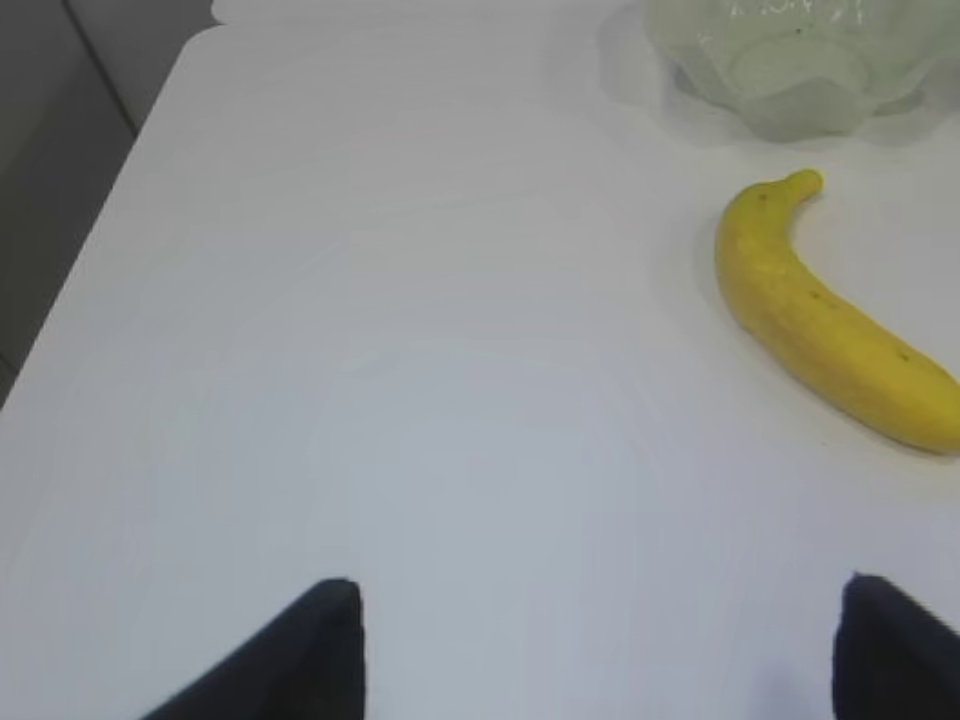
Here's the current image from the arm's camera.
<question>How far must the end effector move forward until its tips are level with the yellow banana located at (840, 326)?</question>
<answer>Around 0.297 metres</answer>
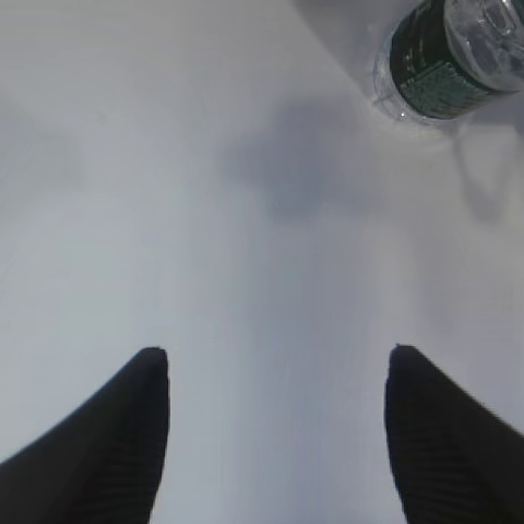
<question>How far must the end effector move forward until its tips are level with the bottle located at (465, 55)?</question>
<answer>Around 0.148 metres</answer>
